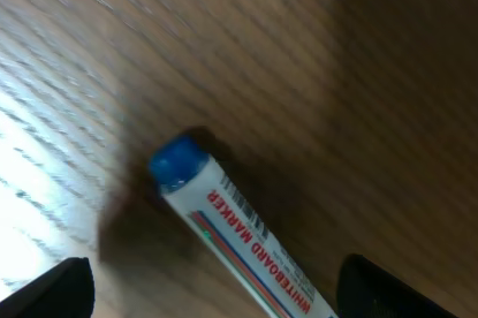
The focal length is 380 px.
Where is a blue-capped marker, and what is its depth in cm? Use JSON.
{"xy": [200, 194], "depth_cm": 8.9}
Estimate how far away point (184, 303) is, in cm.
11.3
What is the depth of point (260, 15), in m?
0.096
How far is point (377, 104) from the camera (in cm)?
10.5
